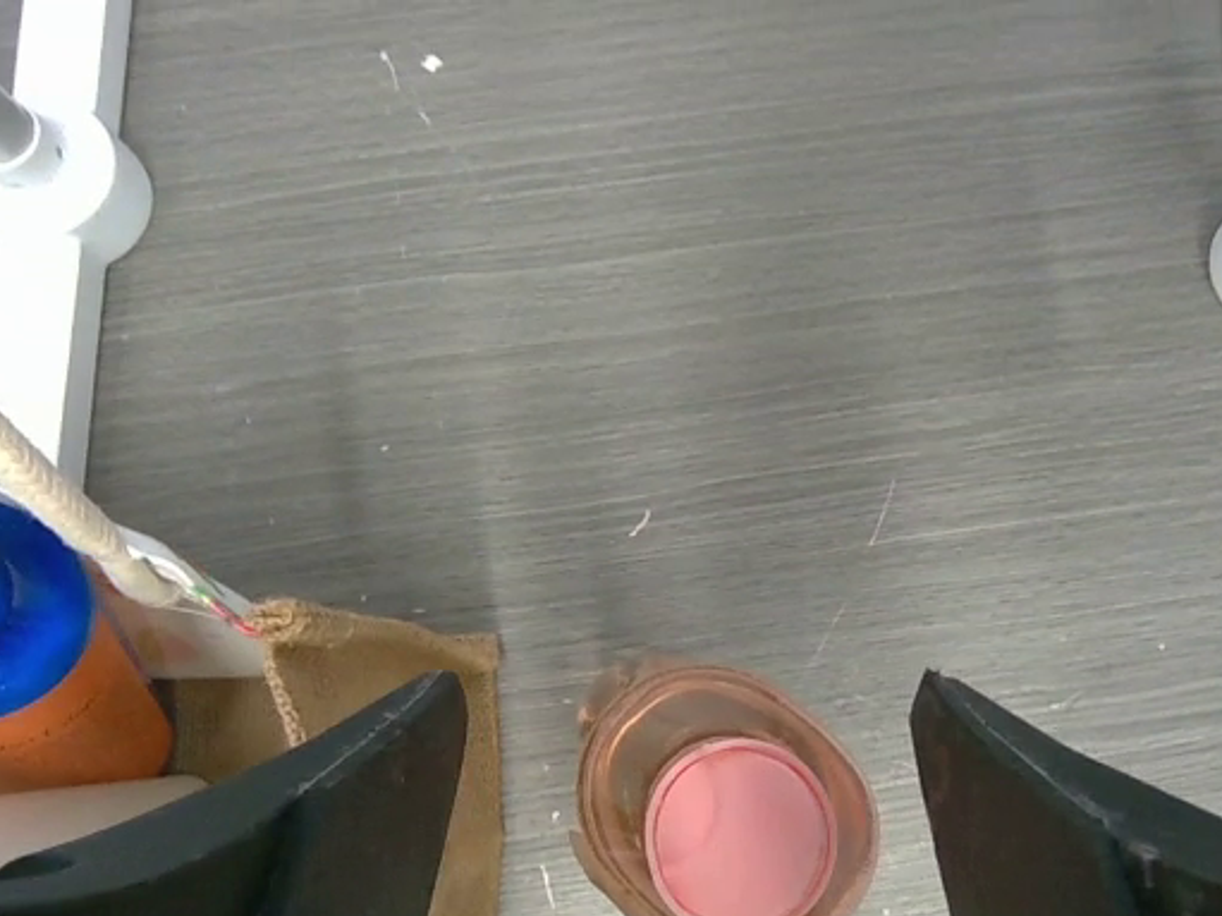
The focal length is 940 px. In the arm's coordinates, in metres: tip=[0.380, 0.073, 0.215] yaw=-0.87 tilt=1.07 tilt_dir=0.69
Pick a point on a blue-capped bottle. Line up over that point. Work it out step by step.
Blue-capped bottle: pixel (51, 699)
Going straight down, the gripper lands at: (683, 711)
Offset right in the picture ≈ -0.153 m
Offset up in the picture ≈ 0.005 m
Picture right, in the arm's axes = (cos(yaw), sin(yaw)) = (cos(-0.87), sin(-0.87)) = (0.645, -0.764)
Picture up, in the arm's axes = (-sin(yaw), cos(yaw)) = (0.764, 0.645)
Move = offset right · picture right + offset up · picture up = -0.153 · (0.645, -0.764) + 0.005 · (0.764, 0.645) = (-0.095, 0.120) m
Target = tip + move = (0.380, 0.073) + (-0.095, 0.120) = (0.285, 0.193) m
Length of the move = √((-0.095)² + 0.120²) = 0.153 m
Lined up before moving (within 0.02 m)? 0.153 ≥ 0.02, so no
